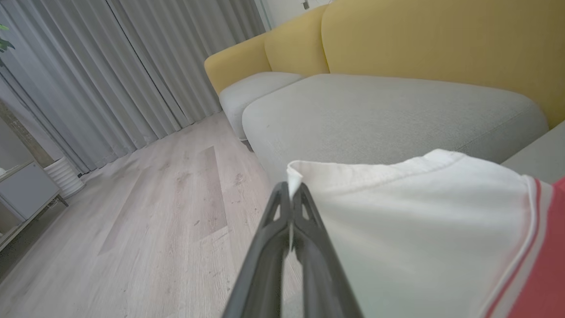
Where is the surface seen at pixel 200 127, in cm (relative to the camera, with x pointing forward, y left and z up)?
(292.7, 98.7, 38.4)

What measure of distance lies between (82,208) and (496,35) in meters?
2.69

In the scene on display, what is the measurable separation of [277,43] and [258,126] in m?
1.31

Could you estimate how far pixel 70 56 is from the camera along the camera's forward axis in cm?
267.3

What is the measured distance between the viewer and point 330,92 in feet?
2.98

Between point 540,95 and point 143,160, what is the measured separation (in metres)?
2.94

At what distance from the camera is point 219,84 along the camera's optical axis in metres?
2.49

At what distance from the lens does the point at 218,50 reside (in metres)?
3.10

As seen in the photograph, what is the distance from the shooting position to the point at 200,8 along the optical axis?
2.90 meters

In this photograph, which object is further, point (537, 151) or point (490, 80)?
point (490, 80)

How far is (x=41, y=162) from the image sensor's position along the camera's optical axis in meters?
2.30

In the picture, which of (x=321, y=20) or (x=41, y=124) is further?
(x=41, y=124)

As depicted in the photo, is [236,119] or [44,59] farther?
[44,59]

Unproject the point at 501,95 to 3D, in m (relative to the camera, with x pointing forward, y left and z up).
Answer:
(0.513, -0.495, 0.145)

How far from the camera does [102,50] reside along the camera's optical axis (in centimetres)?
273.8

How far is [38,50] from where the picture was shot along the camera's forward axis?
8.404 feet

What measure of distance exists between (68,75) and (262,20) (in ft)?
7.77
